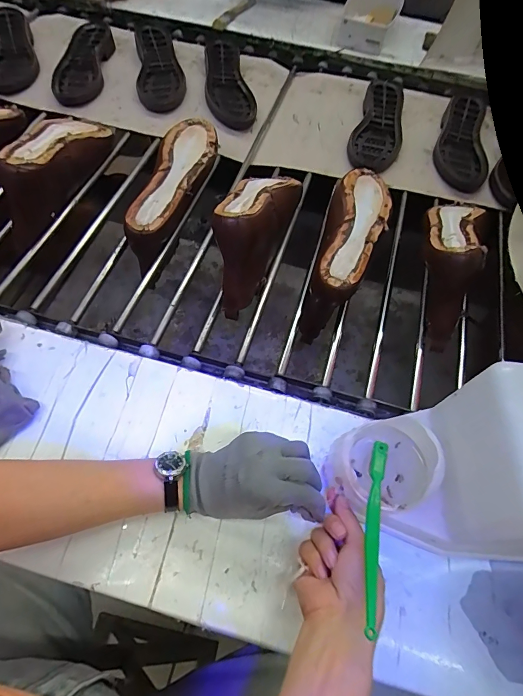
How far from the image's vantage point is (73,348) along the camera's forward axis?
0.460 m

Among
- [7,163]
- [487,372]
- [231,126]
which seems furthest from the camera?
[231,126]

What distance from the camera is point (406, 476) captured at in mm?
376

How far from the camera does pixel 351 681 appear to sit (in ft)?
0.816

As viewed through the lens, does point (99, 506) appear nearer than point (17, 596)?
Yes

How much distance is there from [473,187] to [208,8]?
31.34 inches

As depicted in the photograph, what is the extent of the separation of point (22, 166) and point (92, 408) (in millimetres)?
352

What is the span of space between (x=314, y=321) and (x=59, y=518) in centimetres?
39.4

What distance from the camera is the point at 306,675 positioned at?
25.9 cm

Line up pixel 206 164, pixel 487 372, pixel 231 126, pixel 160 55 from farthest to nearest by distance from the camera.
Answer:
pixel 160 55, pixel 231 126, pixel 206 164, pixel 487 372

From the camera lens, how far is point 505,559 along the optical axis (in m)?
0.379

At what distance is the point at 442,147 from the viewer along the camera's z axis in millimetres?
758

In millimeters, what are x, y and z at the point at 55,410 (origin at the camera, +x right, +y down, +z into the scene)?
(-225, 69, 425)

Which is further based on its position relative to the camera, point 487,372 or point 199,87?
point 199,87

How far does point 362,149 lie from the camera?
2.428 feet

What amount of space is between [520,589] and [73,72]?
3.621 feet

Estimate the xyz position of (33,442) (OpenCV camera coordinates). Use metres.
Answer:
(-0.237, 0.098, 0.402)

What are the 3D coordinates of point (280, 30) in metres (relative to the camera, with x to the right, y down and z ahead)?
(0.046, -0.778, 0.949)

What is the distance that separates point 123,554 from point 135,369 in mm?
190

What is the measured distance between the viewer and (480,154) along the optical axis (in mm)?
747

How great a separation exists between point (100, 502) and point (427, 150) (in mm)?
822

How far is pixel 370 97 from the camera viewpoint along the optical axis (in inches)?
31.96

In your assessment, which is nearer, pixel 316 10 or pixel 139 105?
pixel 139 105
